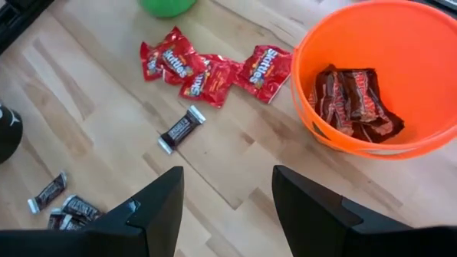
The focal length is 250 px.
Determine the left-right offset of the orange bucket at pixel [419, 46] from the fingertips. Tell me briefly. Estimate: 0.195 m right.
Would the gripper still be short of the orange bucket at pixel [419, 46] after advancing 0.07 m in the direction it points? Yes.
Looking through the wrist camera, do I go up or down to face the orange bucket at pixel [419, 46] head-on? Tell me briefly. Up, in the image.
